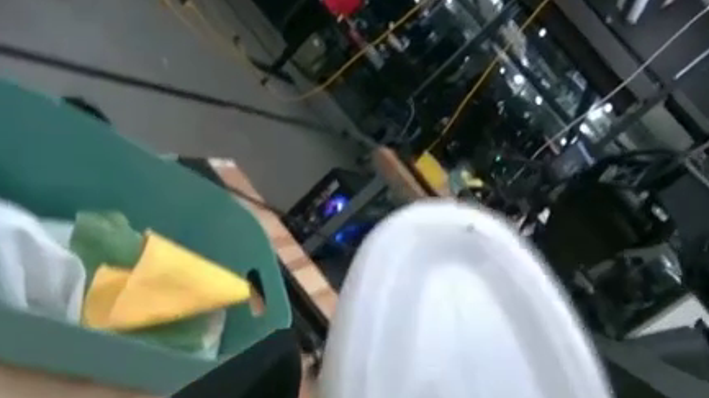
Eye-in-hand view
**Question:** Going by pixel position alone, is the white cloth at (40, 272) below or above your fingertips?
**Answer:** above

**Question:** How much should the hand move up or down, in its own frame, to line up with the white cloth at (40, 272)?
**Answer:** 7.9 cm down

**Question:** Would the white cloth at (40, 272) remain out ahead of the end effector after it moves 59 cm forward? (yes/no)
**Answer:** no

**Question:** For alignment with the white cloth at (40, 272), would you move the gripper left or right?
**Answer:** left

